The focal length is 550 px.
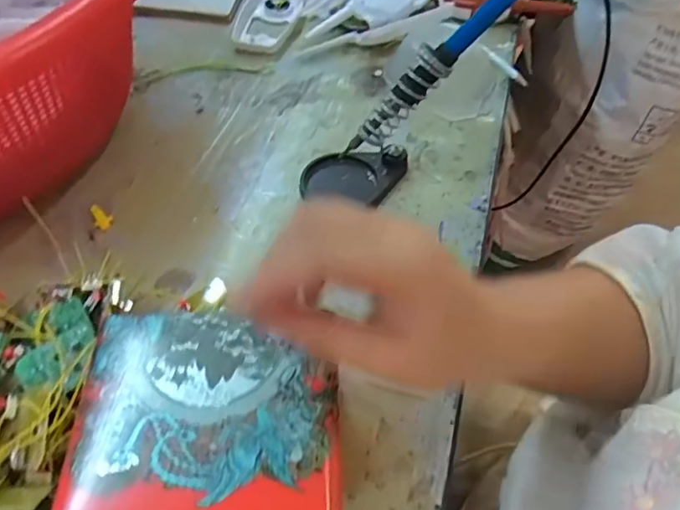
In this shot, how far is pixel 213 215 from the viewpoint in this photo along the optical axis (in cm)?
44.7

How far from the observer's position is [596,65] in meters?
0.88

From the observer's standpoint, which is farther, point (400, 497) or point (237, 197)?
point (237, 197)

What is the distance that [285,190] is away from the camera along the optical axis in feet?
1.52

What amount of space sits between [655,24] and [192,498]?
0.87m

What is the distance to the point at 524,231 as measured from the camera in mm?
1101

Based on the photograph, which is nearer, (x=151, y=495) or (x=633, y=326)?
(x=151, y=495)

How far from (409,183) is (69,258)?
265 mm

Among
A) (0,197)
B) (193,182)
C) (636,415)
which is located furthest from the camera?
(193,182)

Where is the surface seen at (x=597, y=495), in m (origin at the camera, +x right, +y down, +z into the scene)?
(0.127, 0.118, 0.266)

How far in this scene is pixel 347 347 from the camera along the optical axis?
0.22 metres

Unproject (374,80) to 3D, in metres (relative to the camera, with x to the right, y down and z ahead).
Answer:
(0.036, -0.176, 0.547)

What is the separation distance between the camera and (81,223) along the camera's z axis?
17.38 inches

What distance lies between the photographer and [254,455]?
246 millimetres

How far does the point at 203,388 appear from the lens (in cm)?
26.4

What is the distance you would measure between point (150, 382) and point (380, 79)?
1.279ft

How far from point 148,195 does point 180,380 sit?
0.795 ft

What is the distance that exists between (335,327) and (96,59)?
30.2 cm

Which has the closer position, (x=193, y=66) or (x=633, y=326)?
(x=633, y=326)

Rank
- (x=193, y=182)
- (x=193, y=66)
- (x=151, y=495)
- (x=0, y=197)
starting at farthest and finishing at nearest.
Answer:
1. (x=193, y=66)
2. (x=193, y=182)
3. (x=0, y=197)
4. (x=151, y=495)

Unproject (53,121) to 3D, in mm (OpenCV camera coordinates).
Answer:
(-193, -91, 387)

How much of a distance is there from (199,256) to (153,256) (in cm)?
3.5

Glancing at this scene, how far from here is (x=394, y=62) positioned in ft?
1.81
